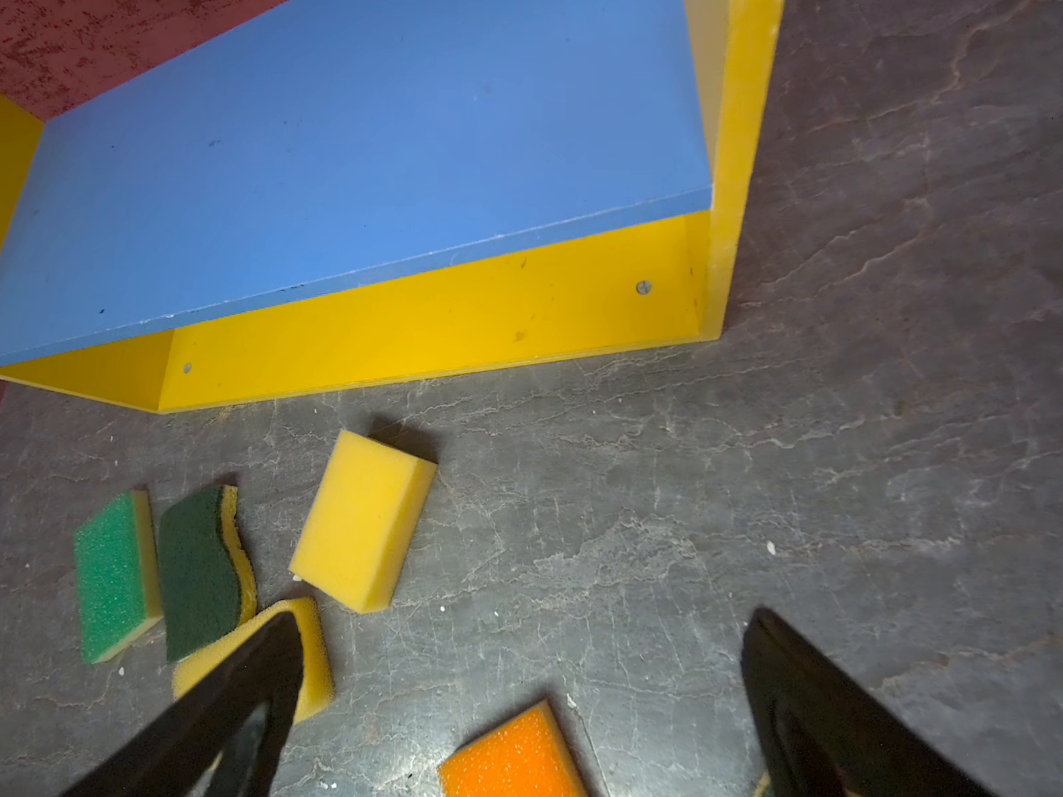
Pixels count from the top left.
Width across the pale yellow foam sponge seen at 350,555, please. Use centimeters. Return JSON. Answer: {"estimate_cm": 7.3}
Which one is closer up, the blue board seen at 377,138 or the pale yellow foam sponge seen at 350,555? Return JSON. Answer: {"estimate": "blue board"}
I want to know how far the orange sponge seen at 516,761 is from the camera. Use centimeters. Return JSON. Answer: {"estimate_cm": 24.4}
